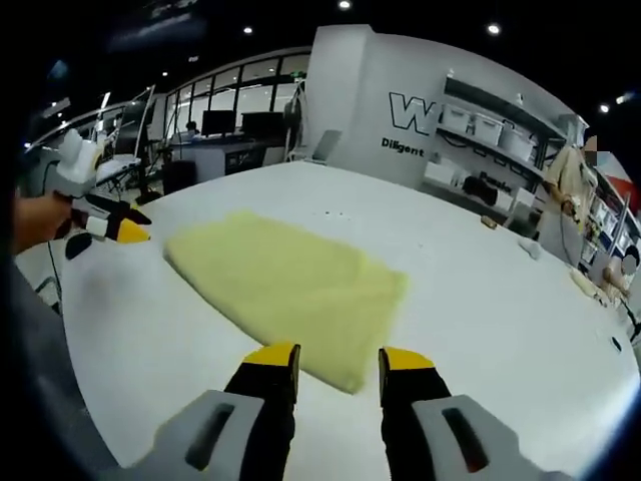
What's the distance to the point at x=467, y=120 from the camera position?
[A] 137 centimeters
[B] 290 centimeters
A
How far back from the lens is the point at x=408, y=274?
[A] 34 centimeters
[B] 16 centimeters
A
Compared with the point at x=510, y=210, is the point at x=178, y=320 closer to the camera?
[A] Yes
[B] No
A
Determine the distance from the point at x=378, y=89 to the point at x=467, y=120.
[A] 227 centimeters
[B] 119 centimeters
B
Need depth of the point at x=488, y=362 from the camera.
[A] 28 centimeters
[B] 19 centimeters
B
